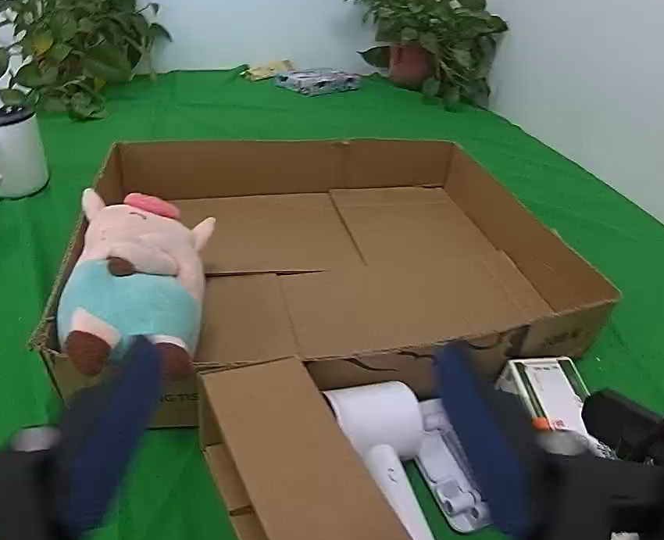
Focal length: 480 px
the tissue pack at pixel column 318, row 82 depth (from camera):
1057mm.
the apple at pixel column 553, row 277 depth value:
Not visible.
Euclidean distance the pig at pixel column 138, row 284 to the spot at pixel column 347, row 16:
1200mm.
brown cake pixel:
Brown cake not visible.
